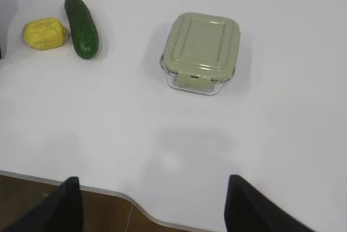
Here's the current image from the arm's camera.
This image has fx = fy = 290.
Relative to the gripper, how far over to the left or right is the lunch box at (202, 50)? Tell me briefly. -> 3.0 inches to the right.
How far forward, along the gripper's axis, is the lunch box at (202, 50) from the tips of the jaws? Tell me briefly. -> 13.0 inches or so.
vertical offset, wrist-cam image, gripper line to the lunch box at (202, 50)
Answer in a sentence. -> Jog 0.2 inches up.
